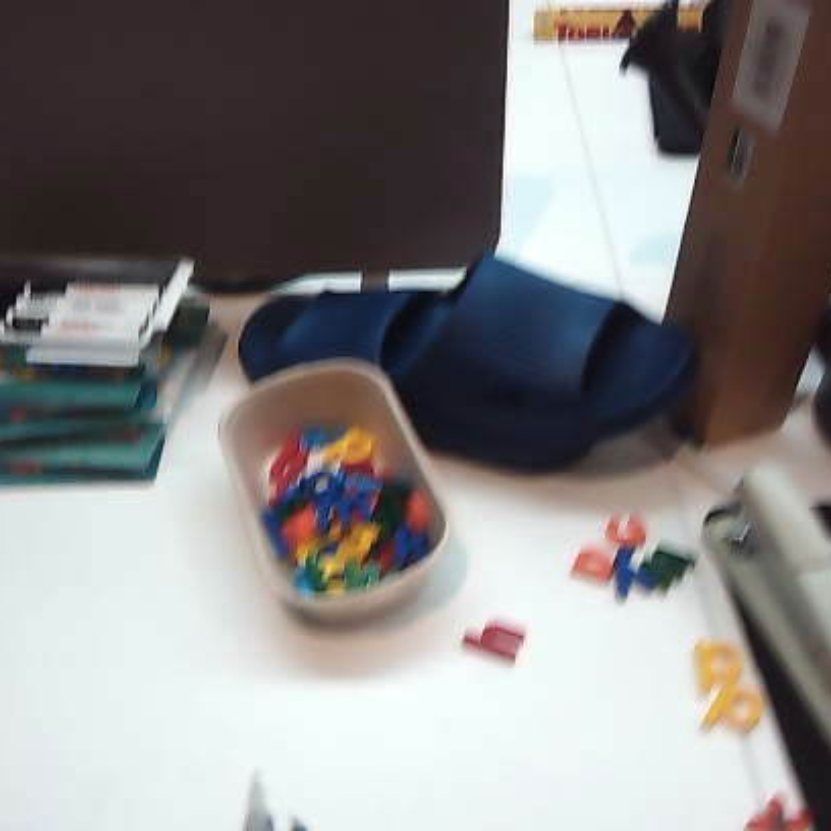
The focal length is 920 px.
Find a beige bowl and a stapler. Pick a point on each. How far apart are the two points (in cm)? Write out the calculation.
Beige bowl: at (333, 392), depth ≈ 63.0 cm
Stapler: at (789, 571), depth ≈ 48.9 cm
Offset in the image plane ≈ 26.8 cm
Depth offset = 63.0 − 48.9 = 14.1 cm
Distance = √(offset in the image plane² + depth offset²) = √(26.8² + 14.1²) = 30.3 cm
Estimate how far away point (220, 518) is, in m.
0.613
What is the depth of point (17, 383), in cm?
65.5
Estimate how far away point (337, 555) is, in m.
0.554
